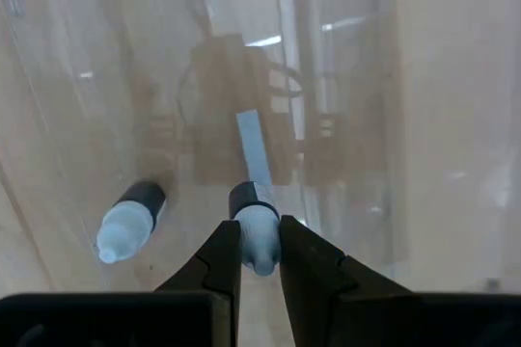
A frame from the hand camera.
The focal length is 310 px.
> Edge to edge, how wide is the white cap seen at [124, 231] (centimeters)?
2.6 centimeters
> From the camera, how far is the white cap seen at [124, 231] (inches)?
4.9 inches
